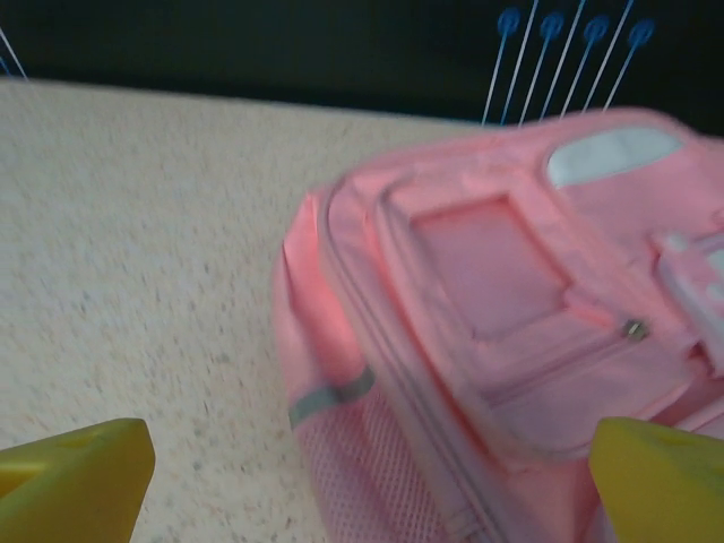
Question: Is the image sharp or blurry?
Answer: Somewhat blurry

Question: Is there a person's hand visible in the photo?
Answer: No, none is visible

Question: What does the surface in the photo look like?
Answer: It is a light beige surface with small darker speckles.

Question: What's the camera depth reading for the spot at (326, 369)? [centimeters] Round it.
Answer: 20 cm

